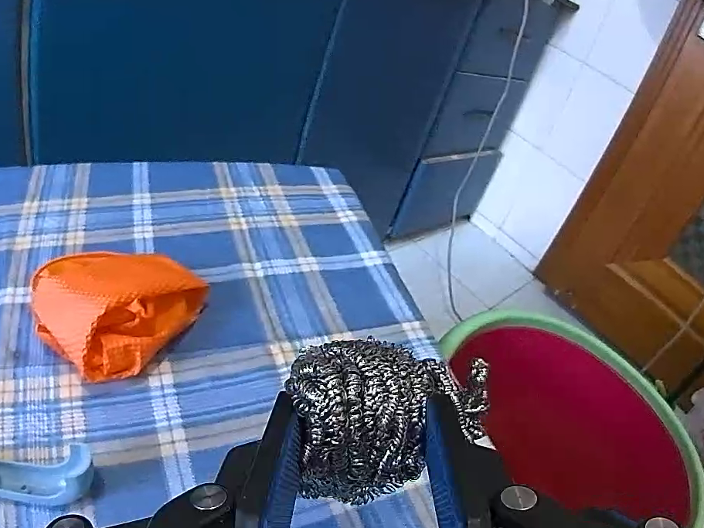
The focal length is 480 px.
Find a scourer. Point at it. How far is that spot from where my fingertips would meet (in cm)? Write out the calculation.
Where the fingertips would meet: at (367, 407), depth ≈ 13.1 cm
Scourer: at (360, 419), depth ≈ 10.9 cm
Ahead = object depth − fingertip depth = 10.9 − 13.1 = -2.2 cm
Right of the fingertips ≈ -0.2 cm
Down from the fingertips ≈ -0.3 cm
Distance = √(ahead² + right² + down²) = √((-2.2)² + (-0.2)² + (-0.3)²) = 2.2 cm
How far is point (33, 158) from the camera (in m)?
0.487
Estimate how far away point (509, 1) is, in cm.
91.2
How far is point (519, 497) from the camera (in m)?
0.076
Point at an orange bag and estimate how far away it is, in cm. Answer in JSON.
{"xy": [113, 311], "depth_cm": 19.6}
